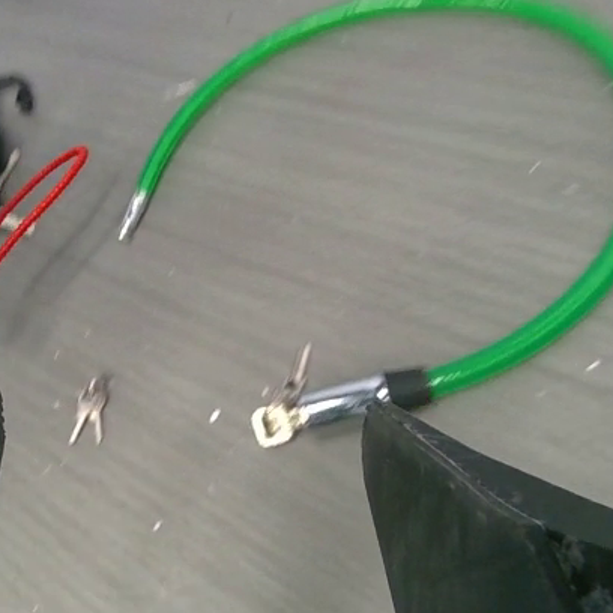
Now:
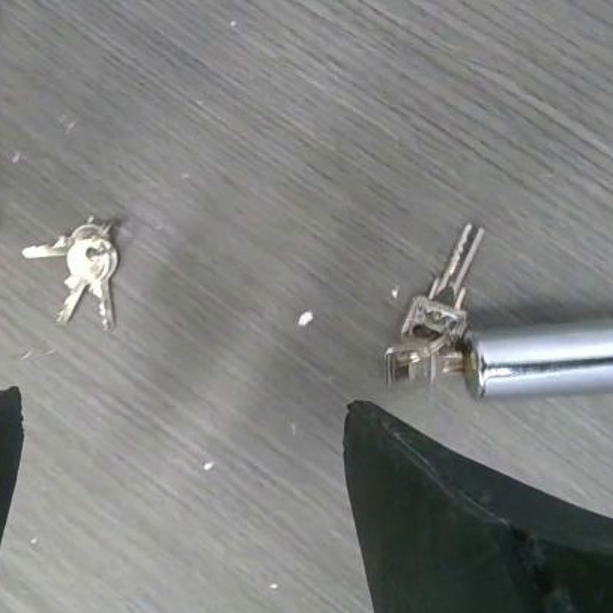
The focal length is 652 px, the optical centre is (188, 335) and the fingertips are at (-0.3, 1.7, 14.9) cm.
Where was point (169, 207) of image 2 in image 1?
[137, 366]
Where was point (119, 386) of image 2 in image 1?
[103, 480]
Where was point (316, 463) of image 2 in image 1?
[233, 514]
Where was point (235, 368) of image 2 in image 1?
[175, 454]
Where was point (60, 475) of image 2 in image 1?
[59, 550]
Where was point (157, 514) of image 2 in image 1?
[120, 570]
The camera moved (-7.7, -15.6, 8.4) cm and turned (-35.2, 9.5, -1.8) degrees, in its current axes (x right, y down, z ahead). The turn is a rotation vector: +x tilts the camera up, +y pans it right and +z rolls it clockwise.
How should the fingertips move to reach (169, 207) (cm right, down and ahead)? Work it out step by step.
In image 1: (137, 366)
Lens distortion: small
Corrected for the turn = (137, 366) rotated by (35.2, -9.5, 1.8) degrees = (8, -92)
Disparity in y = -92 − 207 = -299 px
Pixels from centre = -92 − 335 = -427 px
Depth = (focal length × move down − pixels from centre × move ahead) ÷ disparity = (652 × (-15.6) − (-427) × 8.4) ÷ (-299) = (-10171.2 − (-3586.8)) ÷ (-299) = -6584.4 ÷ (-299) = 22.0 cm
Right of the camera = (x − centre x) × depth ÷ focal length = (169 − 188) × 22.0 ÷ 652 = -0.6 cm
Down from the camera = (y − centre y) × depth ÷ focal length = (207 − 335) × 22.0 ÷ 652 = -4.3 cm
Offset = (right, down, depth) − fingertips = (-0.6, -4.3, 22.0) − (-0.3, 1.7, 14.9) = (-0.3, -6.0, 7.1) cm
Between the fingers? no
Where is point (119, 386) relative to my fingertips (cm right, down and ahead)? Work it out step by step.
In image 1: (103, 480)
Lens distortion: small
Corrected for the turn = (103, 480) rotated by (35.2, -9.5, 1.8) degrees = (-21, 54)
Disparity in y = 54 − 386 = -332 px
Pixels from centre = 54 − 335 = -281 px
Depth = (focal length × move down − pixels from centre × move ahead) ÷ disparity = (652 × (-15.6) − (-281) × 8.4) ÷ (-332) = (-10171.2 − (-2360.4)) ÷ (-332) = -7810.8 ÷ (-332) = 23.5 cm
Right of the camera = (x − centre x) × depth ÷ focal length = (119 − 188) × 23.5 ÷ 652 = -2.5 cm
Down from the camera = (y − centre y) × depth ÷ focal length = (386 − 335) × 23.5 ÷ 652 = 1.8 cm
Offset = (right, down, depth) − fingertips = (-2.5, 1.8, 23.5) − (-0.3, 1.7, 14.9) = (-2.2, 0.1, 8.6) cm
Between the fingers? no
